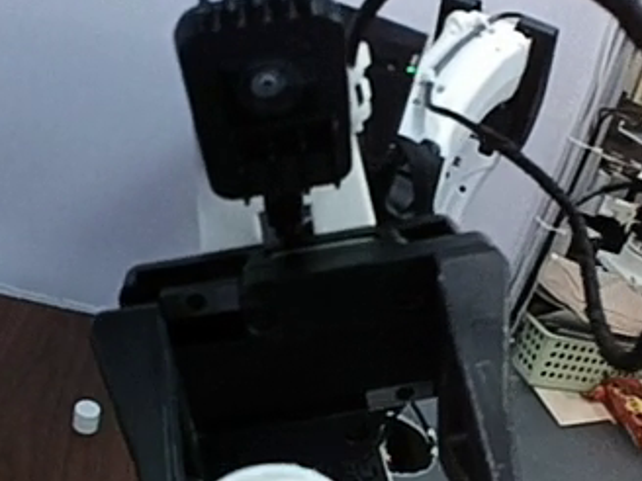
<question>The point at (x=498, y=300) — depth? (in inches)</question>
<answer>around 6.2in</answer>
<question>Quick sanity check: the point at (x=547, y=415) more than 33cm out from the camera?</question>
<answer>yes</answer>
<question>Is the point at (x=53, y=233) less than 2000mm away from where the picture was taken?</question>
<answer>yes</answer>
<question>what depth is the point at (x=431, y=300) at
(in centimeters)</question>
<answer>around 17.5cm</answer>
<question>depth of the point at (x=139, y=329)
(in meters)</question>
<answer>around 0.158m</answer>
